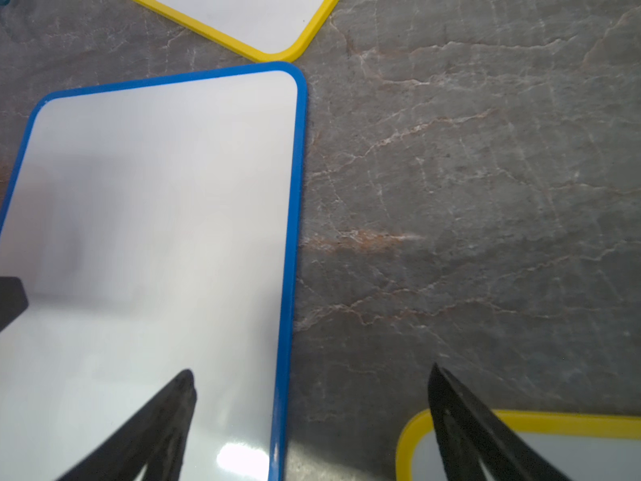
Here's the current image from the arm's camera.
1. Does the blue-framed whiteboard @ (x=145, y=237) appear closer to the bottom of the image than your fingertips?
no
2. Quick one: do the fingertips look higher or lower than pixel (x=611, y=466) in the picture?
higher
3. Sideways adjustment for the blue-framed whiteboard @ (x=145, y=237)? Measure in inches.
left: 4
